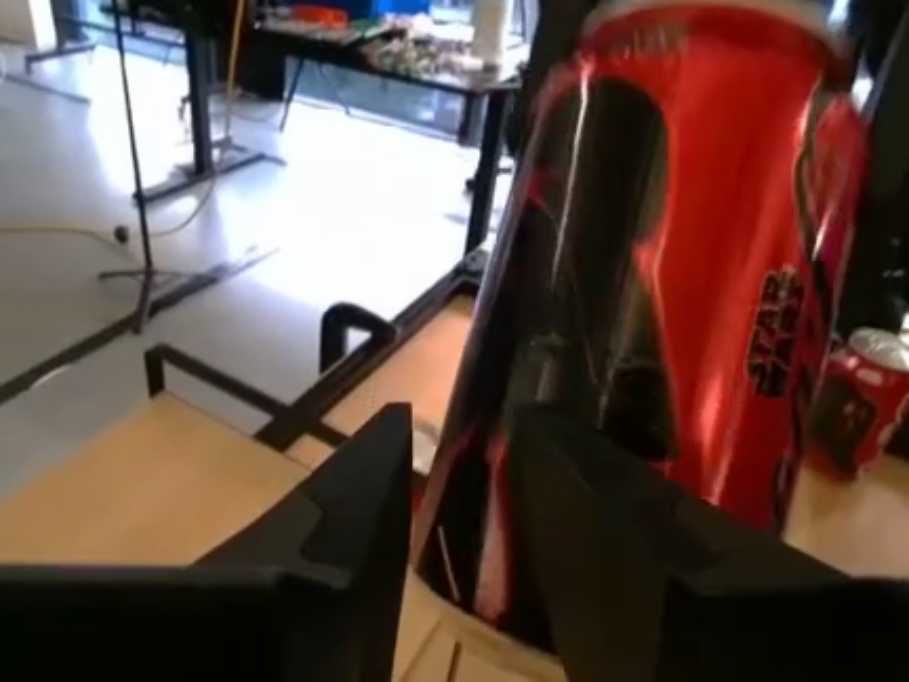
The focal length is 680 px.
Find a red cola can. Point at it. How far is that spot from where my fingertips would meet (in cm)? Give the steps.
Where the fingertips would meet: pixel (464, 429), depth: about 11.0 cm
Red cola can: pixel (874, 367), depth: about 52.4 cm
Ahead = object depth - fingertip depth = 52.4 - 11.0 = 41.4 cm
Right of the fingertips: about 35.7 cm
Down from the fingertips: about 2.5 cm
Total distance = sqrt(ahead^2 + right^2 + down^2) = sqrt(41.4^2 + 35.7^2 + 2.5^2) = 54.7 cm
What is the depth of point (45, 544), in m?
0.292
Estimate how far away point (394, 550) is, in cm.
8.1
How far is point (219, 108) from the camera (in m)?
3.418
